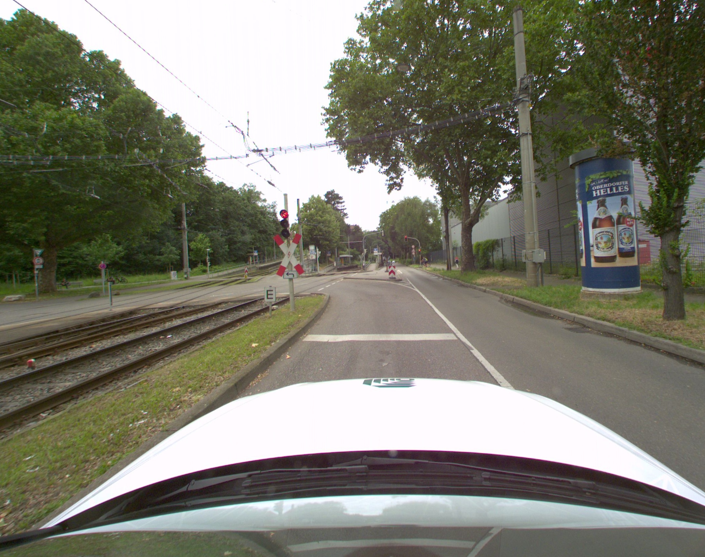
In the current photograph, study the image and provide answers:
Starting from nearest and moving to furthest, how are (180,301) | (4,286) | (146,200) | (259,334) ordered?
(259,334), (180,301), (146,200), (4,286)

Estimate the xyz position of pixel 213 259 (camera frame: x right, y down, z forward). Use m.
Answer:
(-26.03, -3.70, 63.12)

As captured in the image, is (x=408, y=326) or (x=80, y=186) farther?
(x=80, y=186)

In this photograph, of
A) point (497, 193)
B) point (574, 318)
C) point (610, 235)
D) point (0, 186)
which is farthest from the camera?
point (0, 186)

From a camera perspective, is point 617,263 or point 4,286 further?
point 4,286

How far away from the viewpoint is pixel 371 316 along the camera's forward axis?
339 inches

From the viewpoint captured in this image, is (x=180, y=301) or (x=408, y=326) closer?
(x=408, y=326)

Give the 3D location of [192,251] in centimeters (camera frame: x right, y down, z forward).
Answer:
(-2886, -503, 6111)

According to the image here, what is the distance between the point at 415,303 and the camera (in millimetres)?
10878

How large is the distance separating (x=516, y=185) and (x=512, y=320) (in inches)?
458

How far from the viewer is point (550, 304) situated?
27.9 feet

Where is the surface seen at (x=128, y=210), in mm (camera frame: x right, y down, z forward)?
(-19970, -6169, 30444)

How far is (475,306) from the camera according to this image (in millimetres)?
9877

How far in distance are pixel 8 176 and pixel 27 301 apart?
903cm

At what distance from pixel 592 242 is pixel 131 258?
63.0 meters

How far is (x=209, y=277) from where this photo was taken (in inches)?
1983

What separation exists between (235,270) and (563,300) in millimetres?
60414

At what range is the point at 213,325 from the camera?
1005cm

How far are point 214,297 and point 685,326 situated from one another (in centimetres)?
1896

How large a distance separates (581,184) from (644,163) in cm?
316

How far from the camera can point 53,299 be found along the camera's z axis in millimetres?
26778

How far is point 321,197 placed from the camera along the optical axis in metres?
62.3

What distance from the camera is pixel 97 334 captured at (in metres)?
9.86
